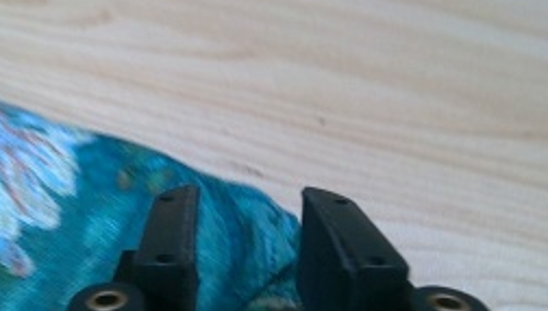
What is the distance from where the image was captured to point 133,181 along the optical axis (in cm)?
13.5

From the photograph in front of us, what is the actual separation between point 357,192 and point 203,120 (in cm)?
6.0

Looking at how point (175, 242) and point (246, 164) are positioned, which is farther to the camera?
point (246, 164)

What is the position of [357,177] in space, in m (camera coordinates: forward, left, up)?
(0.164, -0.027, -0.008)

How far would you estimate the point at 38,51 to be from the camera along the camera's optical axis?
186mm

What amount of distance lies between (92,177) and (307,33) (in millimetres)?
112

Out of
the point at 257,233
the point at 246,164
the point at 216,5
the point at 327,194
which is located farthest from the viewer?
the point at 216,5

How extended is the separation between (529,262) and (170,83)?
0.134 m

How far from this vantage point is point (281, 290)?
0.121 metres

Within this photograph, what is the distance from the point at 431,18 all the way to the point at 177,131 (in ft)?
0.405

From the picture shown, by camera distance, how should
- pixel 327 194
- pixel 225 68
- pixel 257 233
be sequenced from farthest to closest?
pixel 225 68 → pixel 257 233 → pixel 327 194

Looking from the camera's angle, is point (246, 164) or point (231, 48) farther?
point (231, 48)

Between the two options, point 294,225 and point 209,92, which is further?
point 209,92

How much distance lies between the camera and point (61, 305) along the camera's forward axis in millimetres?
117

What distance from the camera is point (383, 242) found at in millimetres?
80

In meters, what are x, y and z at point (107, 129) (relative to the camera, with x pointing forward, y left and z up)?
(0.165, 0.060, 0.010)

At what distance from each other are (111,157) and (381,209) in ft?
0.284

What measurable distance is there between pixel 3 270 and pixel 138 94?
0.082 meters

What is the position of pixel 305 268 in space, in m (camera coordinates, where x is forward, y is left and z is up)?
(0.095, -0.006, -0.023)

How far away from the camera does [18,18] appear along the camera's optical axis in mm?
197

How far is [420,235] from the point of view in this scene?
153 millimetres

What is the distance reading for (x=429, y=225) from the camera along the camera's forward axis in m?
0.155

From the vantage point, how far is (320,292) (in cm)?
8.5
